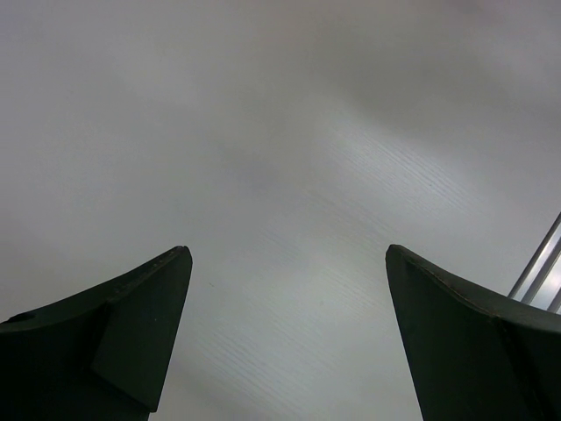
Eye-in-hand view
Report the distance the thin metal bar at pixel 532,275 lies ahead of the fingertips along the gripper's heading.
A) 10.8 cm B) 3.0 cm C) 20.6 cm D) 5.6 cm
A

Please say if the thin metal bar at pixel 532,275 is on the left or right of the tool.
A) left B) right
B

